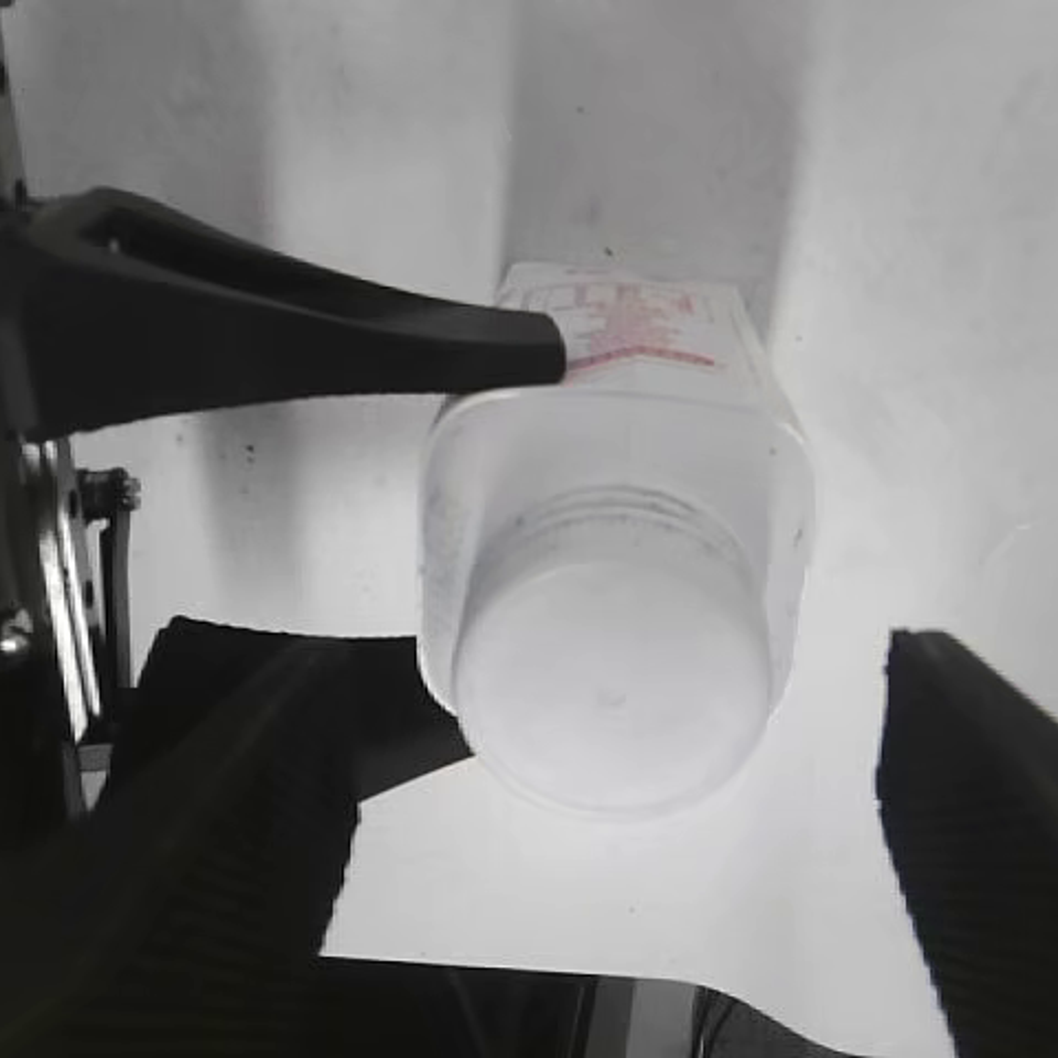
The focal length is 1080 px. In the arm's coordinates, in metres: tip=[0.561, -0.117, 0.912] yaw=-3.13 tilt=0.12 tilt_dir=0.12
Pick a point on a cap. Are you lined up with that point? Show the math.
Cap: pixel (607, 671)
Spot straight below the gripper: (626, 679)
Offset right in the image ≈ -0.002 m
Offset up in the image ≈ 0.001 m
Image right, in the arm's axes = (cos(yaw), sin(yaw)) = (cos(-3.13), sin(-3.13)) = (-1.000, -0.012)
Image up, in the arm's axes = (-sin(yaw), cos(yaw)) = (0.012, -1.000)
Move = offset right * image right + offset up * image up = -0.002 * (-1.000, -0.012) + 0.001 * (0.012, -1.000) = (0.002, -0.001) m
Goal = tip + move = (0.561, -0.117) + (0.002, -0.001) = (0.563, -0.118) m
Length of the move = sqrt(0.002^2 + (-0.001)^2) = 0.002 m
Lined up (within 0.02 m)? 0.002 < 0.02, so yes
